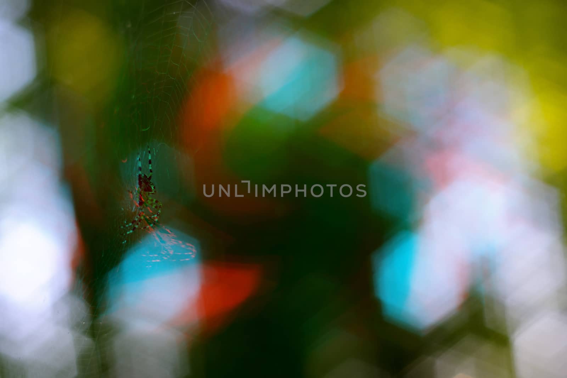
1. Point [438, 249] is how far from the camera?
19.7 centimetres.
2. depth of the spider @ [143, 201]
15.0 centimetres.
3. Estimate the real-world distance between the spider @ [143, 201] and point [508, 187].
14.6 centimetres.
